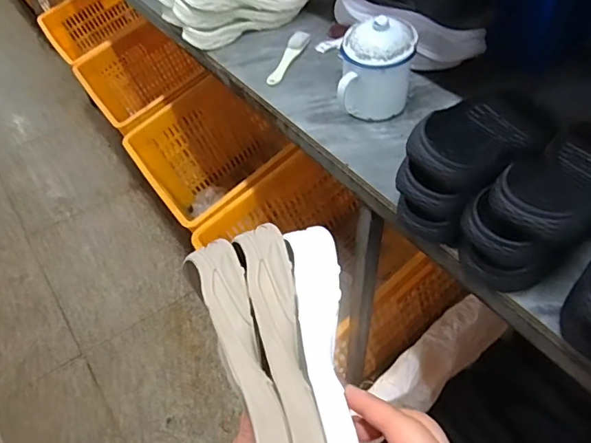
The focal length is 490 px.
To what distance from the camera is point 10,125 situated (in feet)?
8.125

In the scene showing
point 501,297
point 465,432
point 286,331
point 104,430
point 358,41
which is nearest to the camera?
point 286,331

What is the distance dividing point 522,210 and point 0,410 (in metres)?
1.562

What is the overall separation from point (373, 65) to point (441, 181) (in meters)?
0.250

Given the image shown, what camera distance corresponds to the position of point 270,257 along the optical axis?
1.138 ft

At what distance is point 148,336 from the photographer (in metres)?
1.585

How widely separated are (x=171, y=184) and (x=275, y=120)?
0.984 meters

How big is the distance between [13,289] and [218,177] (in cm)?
82.6

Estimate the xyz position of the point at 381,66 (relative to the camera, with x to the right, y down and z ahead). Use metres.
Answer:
(0.121, -0.218, 0.695)

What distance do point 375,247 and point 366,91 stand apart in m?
0.246

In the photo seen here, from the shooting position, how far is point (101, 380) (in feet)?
4.962

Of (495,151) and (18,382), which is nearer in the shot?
(495,151)

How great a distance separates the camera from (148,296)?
1.670m

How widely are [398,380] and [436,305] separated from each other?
36.1cm

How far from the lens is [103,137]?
234.9cm

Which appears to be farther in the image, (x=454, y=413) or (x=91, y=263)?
(x=91, y=263)

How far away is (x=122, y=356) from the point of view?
1.557 meters

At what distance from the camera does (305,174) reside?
53.34 inches

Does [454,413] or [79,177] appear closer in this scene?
[454,413]

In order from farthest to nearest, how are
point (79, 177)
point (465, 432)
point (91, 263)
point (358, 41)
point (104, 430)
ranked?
point (79, 177)
point (91, 263)
point (104, 430)
point (465, 432)
point (358, 41)

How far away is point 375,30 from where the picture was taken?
0.691 meters

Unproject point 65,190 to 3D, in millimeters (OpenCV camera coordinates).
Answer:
(-974, -129, 2089)

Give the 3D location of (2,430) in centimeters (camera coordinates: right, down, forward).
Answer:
(-83.6, 59.7, 141.0)
